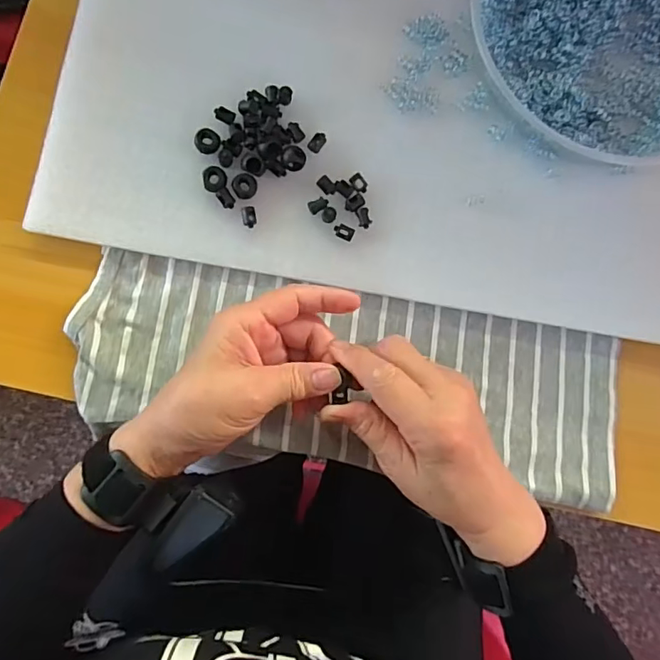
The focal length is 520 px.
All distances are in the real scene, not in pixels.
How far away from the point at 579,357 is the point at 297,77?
29.9 centimetres

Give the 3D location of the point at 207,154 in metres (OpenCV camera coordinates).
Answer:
(-0.087, -0.125, 0.356)

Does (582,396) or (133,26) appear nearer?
(133,26)

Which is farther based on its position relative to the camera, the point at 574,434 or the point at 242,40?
the point at 574,434

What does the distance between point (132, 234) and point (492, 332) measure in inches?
10.67

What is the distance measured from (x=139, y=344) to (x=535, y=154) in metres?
0.33

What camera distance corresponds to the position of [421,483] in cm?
30.3

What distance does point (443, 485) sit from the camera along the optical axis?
0.30m

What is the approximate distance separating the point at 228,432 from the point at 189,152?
0.20 m

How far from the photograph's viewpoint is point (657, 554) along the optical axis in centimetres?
100.1

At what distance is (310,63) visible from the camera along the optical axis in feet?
1.21

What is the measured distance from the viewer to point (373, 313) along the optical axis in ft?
1.26

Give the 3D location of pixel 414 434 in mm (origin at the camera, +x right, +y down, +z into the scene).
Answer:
(46, 56, 290)

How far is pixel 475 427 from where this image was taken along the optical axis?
0.982 feet

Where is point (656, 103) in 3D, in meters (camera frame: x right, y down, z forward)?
(0.256, -0.179, 0.400)

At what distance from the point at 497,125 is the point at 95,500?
0.37 meters

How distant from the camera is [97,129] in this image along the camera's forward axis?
0.35 metres

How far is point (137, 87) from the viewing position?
1.167 feet

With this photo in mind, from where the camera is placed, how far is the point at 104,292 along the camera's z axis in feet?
1.17

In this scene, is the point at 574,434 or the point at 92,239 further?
the point at 574,434

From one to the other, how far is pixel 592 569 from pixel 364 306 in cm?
85.3
